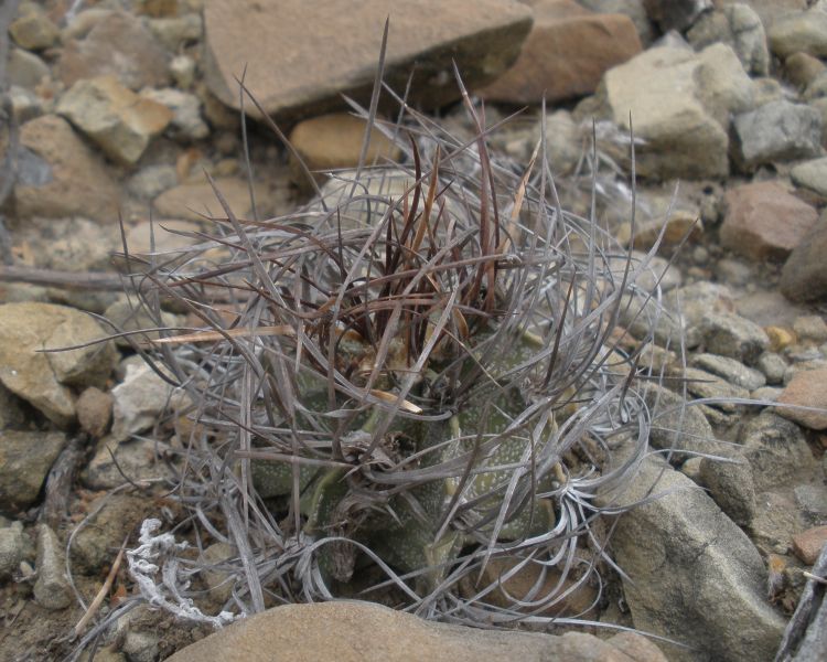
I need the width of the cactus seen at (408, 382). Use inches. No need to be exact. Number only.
6

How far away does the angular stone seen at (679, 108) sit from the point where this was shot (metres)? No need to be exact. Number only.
0.53

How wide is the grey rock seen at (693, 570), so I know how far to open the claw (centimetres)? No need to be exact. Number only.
4

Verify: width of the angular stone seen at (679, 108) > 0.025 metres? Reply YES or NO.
YES

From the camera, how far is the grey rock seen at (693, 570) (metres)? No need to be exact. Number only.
0.37

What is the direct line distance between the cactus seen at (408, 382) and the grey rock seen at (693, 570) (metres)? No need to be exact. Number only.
0.09

